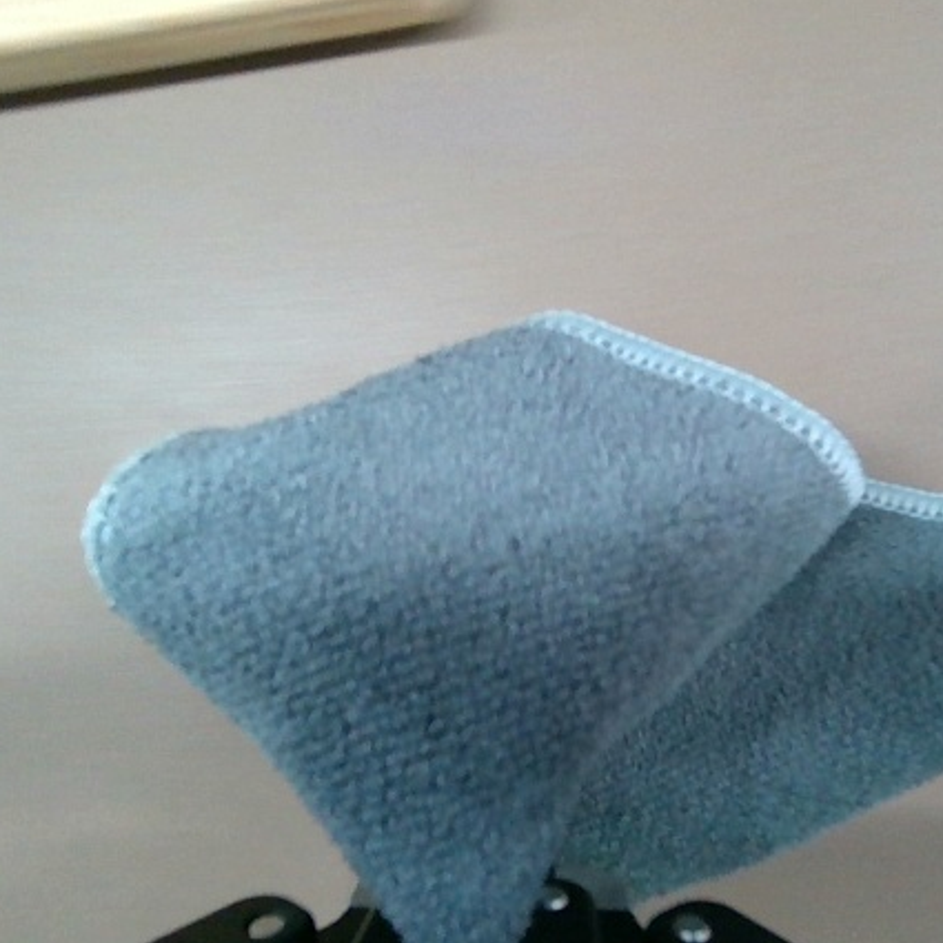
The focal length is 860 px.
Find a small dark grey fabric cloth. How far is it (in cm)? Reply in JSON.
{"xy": [440, 575], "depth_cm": 12.5}
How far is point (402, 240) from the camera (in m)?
0.18
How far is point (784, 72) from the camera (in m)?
0.17
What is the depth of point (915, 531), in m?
0.16
